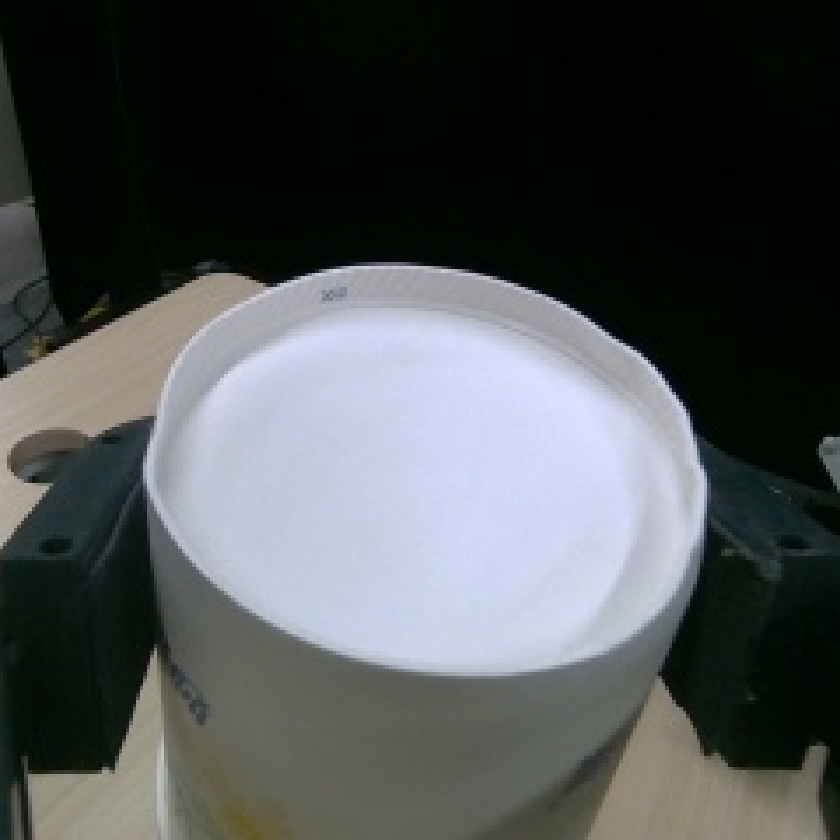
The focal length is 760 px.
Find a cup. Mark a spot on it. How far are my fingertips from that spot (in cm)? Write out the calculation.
Where the fingertips would meet: pixel (380, 470), depth ≈ 11.4 cm
Cup: pixel (425, 481), depth ≈ 8.3 cm
Forward = object depth − fingertip depth = 8.3 − 11.4 = -3.1 cm
Right of the fingertips ≈ 0.2 cm
Down from the fingertips ≈ -0.1 cm
Straight-line distance = √(forward² + right² + down²) = √((-3.1)² + 0.2² + (-0.1)²) = 3.1 cm
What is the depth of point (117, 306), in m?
1.661
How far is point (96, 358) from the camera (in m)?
0.525
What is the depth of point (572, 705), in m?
0.065
